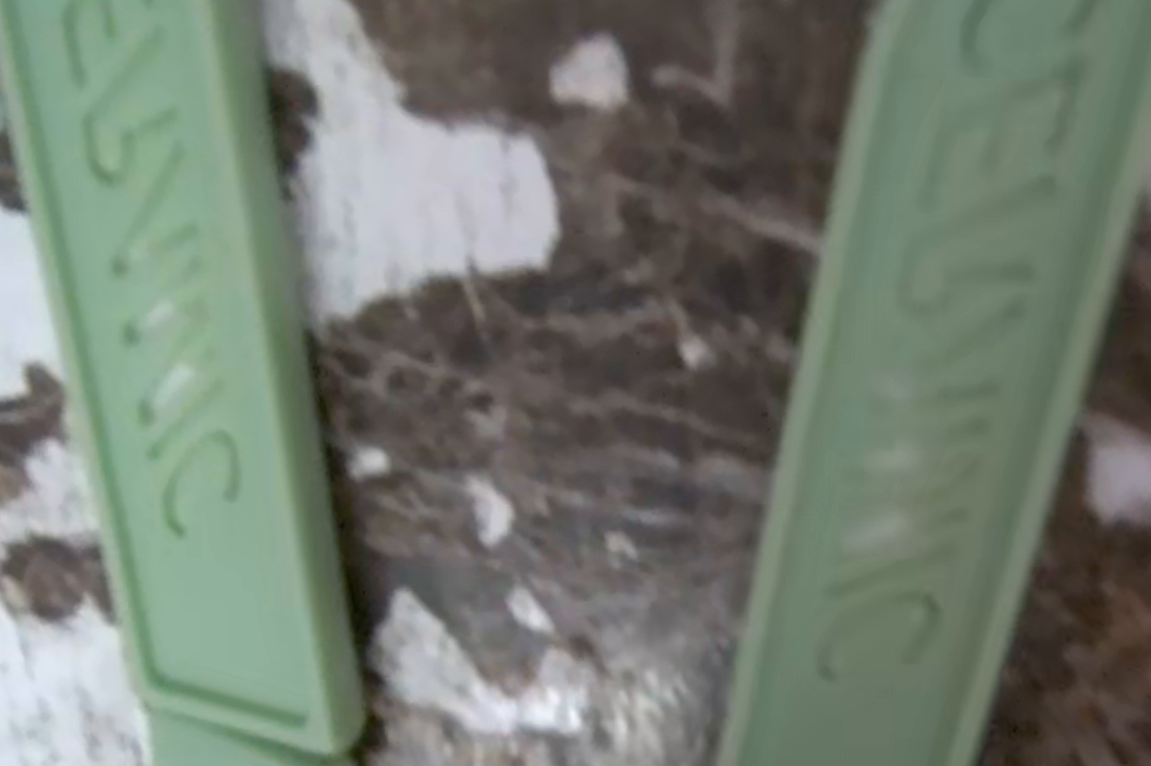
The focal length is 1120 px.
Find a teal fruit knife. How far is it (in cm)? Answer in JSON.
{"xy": [1040, 7], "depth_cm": 7.2}
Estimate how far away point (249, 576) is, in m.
0.094
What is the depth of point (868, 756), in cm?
8.8
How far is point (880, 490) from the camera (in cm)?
8.3
